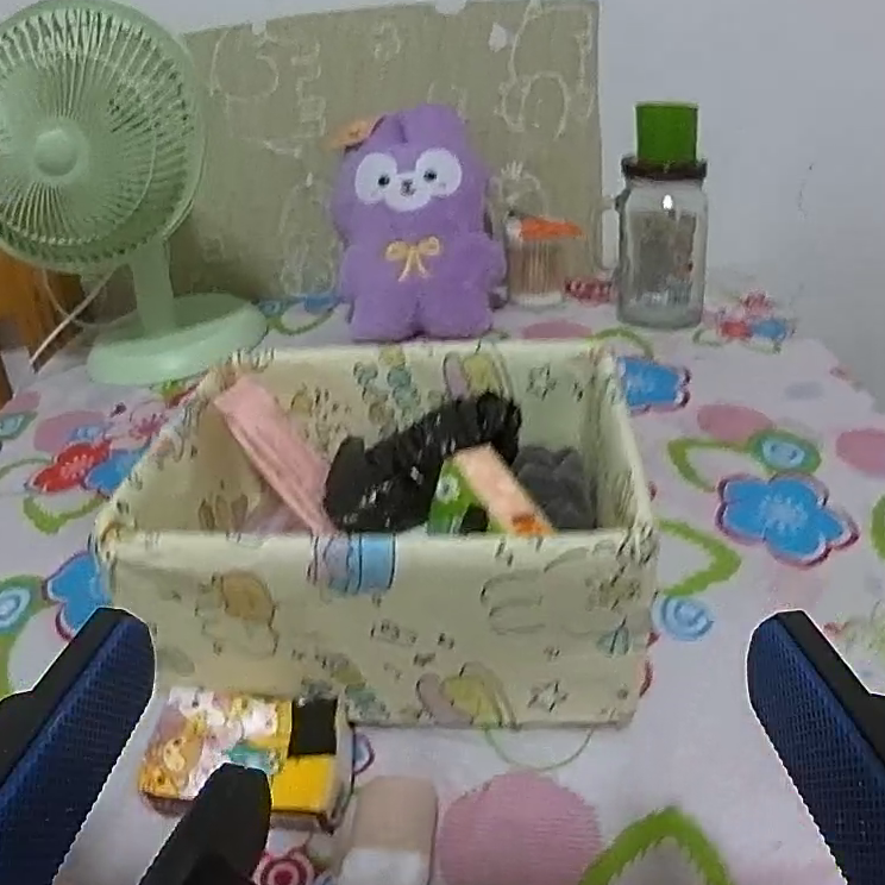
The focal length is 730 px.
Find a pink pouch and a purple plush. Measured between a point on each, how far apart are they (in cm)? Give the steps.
Pink pouch: pixel (271, 445), depth ≈ 34.0 cm
Purple plush: pixel (412, 224), depth ≈ 58.3 cm
Gap across the image ≈ 17.6 cm
Depth gap = 58.3 − 34.0 = 24.3 cm
Total distance = √(gap across the image² + depth gap²) = √(17.6² + 24.3²) = 30.0 cm
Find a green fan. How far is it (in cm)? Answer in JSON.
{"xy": [86, 179], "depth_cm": 45.6}
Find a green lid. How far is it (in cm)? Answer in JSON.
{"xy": [667, 135], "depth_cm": 53.1}
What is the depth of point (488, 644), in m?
0.24
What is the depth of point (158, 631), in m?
0.25
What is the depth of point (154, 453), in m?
0.28
